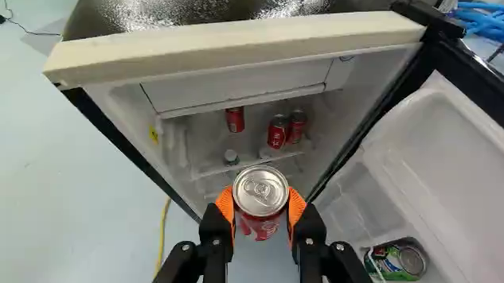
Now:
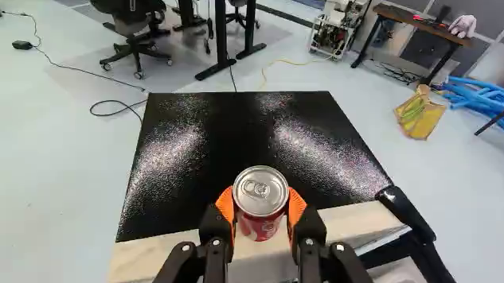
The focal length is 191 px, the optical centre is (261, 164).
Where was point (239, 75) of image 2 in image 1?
hidden
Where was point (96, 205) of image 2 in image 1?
[93, 157]
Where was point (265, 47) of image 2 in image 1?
out of view
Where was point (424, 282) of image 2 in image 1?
[456, 91]
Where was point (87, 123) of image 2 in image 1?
hidden
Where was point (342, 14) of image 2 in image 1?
out of view
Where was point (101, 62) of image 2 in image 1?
hidden
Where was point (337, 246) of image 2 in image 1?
on the gripper
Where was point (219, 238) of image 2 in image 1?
on the gripper
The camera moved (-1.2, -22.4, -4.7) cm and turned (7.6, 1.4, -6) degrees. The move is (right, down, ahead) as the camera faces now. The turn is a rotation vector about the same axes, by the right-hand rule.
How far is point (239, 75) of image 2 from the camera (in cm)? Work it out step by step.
Same point in image 1: hidden, so can't triangulate
Estimated depth ≈ 207.3 cm
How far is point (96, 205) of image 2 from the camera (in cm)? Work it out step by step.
Same point in image 1: (93, 157)
Lens distortion: small
Without the rotation = (93, 157) rotated by (-7.6, -1.4, 6) degrees = (85, 164)
Shift in y = 164 − 205 = -41 px
Pixels from centre = 164 − 164 = 0 px
Depth = (focal length × move down − pixels from centre × move ahead) / shift = (191 × (-22.4) − 0 × (-4.7)) / (-41) = (-4278.4 − 0) / (-41) = -4278.4 / (-41) = 104.4 cm
